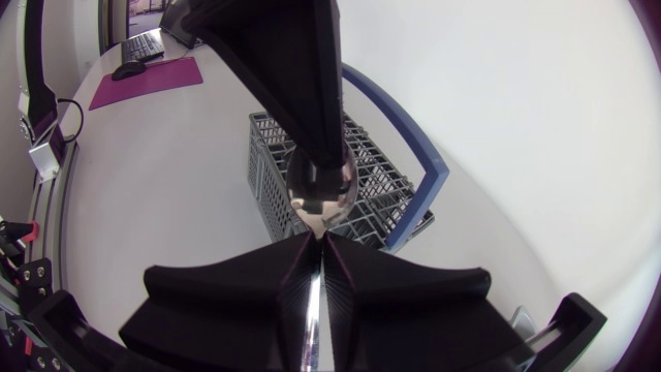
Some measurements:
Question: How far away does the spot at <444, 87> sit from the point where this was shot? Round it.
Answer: 58cm.

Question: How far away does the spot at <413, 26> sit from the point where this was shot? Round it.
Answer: 58cm.

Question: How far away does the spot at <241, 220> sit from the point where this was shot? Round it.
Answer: 31cm.

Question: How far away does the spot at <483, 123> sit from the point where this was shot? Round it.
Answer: 51cm.

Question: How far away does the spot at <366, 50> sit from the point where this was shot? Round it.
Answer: 76cm.

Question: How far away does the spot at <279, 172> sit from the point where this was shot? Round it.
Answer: 24cm.

